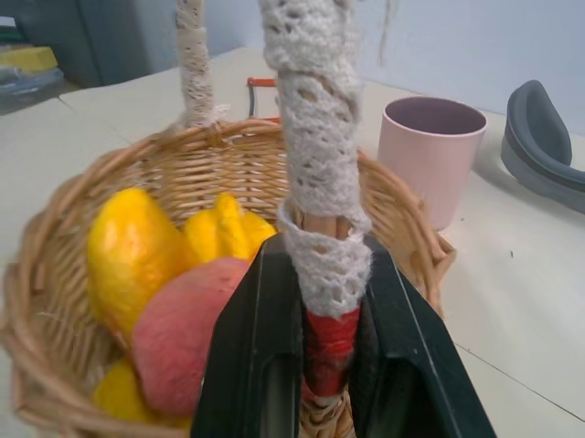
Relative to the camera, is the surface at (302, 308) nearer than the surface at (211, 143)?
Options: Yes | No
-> Yes
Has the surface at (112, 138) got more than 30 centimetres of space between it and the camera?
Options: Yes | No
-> Yes
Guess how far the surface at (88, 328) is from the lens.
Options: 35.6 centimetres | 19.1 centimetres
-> 19.1 centimetres
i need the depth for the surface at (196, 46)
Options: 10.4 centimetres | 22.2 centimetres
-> 22.2 centimetres
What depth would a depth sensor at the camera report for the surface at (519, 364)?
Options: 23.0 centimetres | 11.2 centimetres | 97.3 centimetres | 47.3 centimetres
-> 23.0 centimetres
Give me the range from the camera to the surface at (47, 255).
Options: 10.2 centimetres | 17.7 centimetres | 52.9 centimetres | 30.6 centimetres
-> 17.7 centimetres
